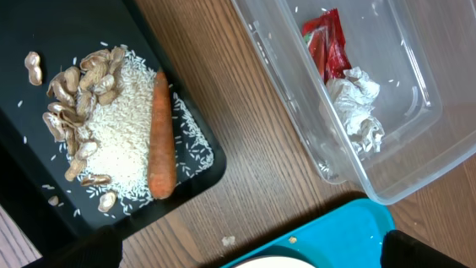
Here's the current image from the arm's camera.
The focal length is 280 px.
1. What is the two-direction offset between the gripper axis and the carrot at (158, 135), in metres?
0.093m to the left, then 0.039m down
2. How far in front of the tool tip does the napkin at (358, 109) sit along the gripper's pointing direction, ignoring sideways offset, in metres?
approximately 0.176m
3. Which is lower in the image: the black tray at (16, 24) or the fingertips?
the fingertips
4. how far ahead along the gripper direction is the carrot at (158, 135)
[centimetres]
approximately 17.4cm
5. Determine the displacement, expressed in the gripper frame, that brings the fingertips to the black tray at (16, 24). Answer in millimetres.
216mm to the left, then 60mm up, then 199mm forward
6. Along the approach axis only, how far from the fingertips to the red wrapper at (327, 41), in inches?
approximately 9.3in
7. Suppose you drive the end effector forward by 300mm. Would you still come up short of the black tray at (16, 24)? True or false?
false
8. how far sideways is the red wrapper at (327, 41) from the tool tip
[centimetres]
7.9cm to the right
